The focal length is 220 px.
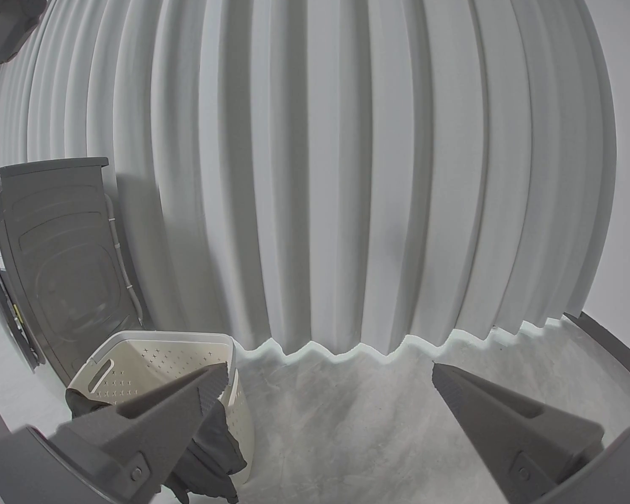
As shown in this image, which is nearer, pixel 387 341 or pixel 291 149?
pixel 291 149

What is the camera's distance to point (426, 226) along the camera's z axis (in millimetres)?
730

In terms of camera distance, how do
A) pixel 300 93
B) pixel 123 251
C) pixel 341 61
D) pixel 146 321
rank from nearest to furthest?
1. pixel 341 61
2. pixel 300 93
3. pixel 123 251
4. pixel 146 321

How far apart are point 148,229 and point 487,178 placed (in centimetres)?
129.9

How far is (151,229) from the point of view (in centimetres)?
77.1

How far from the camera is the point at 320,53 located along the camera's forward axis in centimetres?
54.7

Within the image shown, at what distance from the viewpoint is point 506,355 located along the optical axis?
0.710 m

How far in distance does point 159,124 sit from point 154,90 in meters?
0.161

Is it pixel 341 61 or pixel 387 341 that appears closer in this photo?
pixel 341 61

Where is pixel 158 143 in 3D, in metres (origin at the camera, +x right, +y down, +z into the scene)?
(-0.534, -0.367, 0.615)

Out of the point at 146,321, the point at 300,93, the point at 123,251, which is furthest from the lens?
the point at 146,321

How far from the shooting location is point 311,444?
0.505m

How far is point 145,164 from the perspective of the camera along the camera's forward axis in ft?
2.293

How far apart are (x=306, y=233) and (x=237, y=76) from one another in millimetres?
573

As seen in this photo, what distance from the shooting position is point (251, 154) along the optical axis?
69.0 cm

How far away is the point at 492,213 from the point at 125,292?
1.380 metres

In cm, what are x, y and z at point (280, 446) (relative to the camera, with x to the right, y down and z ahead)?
(-10.7, 55.9, 50.0)

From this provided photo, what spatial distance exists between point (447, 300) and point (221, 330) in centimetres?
95.9

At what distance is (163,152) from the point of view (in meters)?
0.633

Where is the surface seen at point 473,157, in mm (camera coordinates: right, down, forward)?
(506, -308, 573)

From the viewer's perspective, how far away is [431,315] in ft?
2.631

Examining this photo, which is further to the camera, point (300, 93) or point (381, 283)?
point (381, 283)

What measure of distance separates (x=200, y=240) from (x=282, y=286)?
1.210ft
